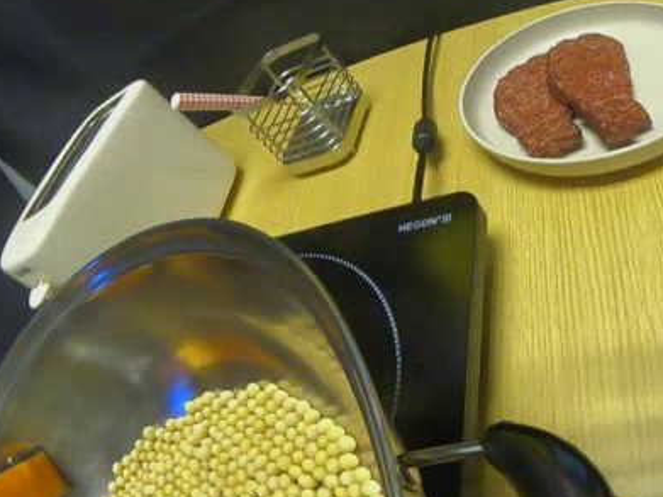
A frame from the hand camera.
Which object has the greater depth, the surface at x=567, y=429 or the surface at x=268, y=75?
The surface at x=268, y=75.
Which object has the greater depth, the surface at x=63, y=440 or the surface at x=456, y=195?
The surface at x=456, y=195.
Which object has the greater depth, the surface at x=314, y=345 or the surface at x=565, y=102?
The surface at x=565, y=102.
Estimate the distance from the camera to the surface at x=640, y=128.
29.9 centimetres.
